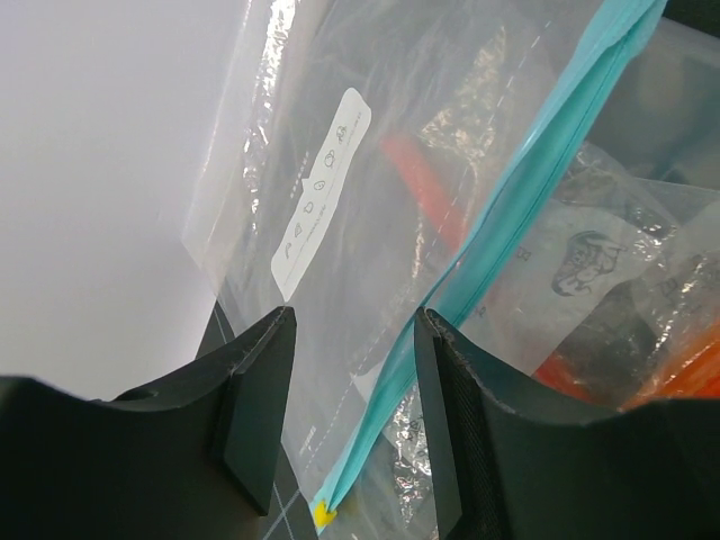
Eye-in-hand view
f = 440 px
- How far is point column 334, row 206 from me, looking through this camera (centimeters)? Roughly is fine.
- About 25 cm from the camera.
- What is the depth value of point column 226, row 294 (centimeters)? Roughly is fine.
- 36 cm from the camera.
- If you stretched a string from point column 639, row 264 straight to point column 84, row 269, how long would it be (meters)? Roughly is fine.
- Looks like 0.37 m.
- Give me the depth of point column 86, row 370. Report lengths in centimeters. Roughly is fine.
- It's roughly 41 cm from the lens.
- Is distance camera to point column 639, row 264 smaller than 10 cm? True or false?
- False.
